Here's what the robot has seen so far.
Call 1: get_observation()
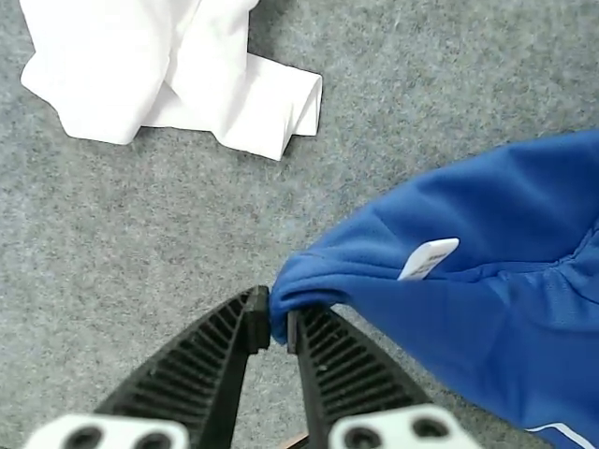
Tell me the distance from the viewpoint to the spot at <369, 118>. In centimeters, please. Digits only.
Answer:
20.9
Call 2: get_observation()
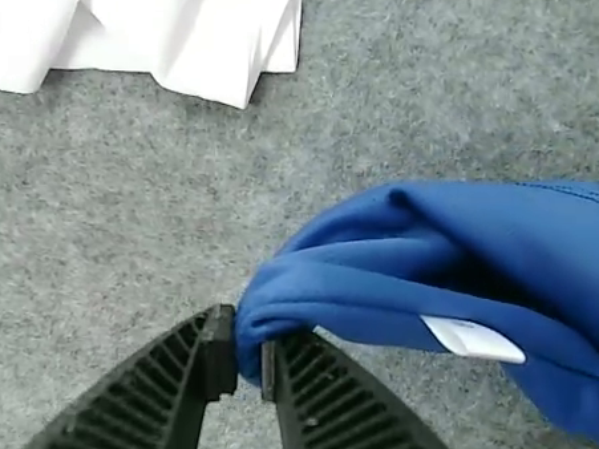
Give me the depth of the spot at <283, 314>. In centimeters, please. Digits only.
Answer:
12.6
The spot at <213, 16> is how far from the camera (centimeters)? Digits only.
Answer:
20.0
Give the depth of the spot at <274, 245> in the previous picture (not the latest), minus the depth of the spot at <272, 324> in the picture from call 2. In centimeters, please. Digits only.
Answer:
9.7
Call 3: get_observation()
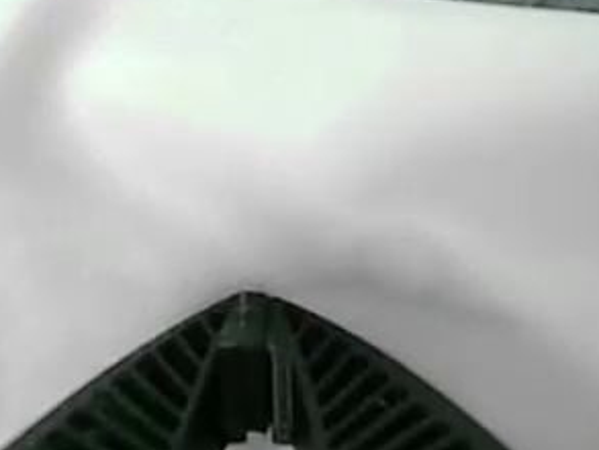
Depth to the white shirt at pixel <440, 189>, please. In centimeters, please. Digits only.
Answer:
11.2
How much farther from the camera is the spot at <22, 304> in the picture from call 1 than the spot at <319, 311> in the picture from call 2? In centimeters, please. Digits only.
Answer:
11.1
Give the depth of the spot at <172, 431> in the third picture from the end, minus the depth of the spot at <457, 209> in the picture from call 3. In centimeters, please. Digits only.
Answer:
-4.1
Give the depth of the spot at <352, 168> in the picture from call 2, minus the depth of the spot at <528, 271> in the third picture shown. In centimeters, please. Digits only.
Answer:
10.3
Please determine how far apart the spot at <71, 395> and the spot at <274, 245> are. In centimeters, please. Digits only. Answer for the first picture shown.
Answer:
15.0
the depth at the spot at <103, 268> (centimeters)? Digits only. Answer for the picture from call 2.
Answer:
22.6
